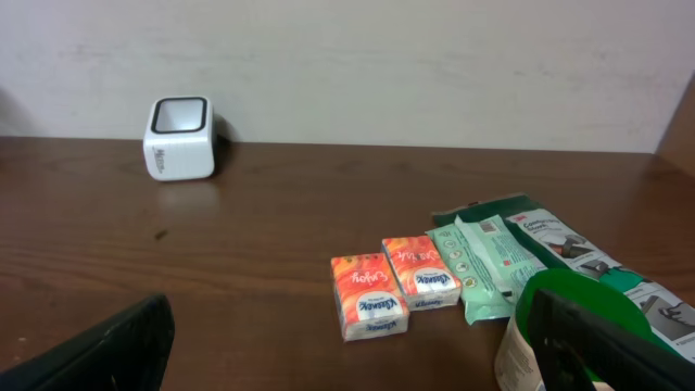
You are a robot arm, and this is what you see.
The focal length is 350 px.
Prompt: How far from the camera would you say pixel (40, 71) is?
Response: 22.4 inches

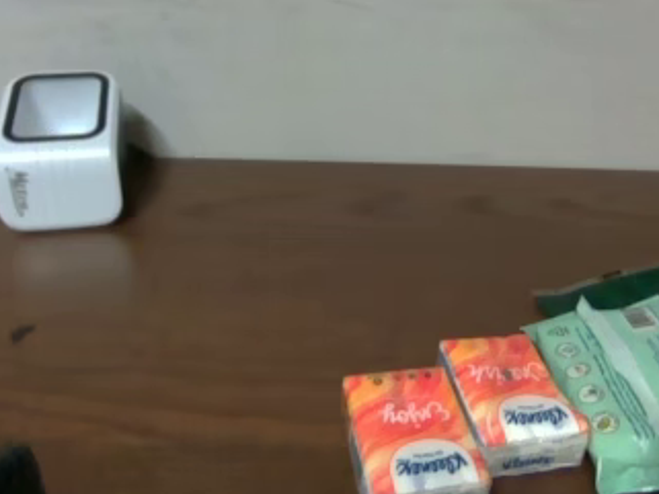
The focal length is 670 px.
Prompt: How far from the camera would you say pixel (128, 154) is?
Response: 25.1 inches

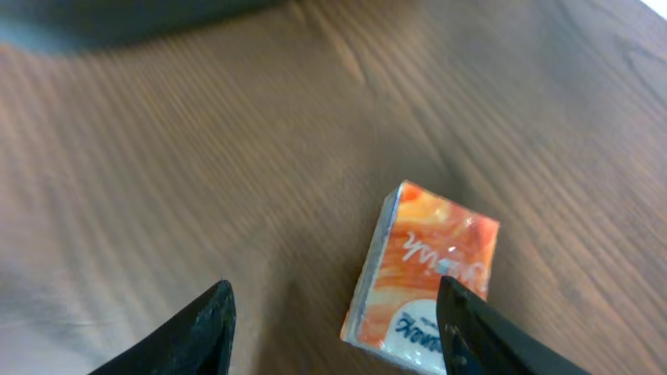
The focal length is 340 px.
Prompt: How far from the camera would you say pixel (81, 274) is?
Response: 5.4 inches

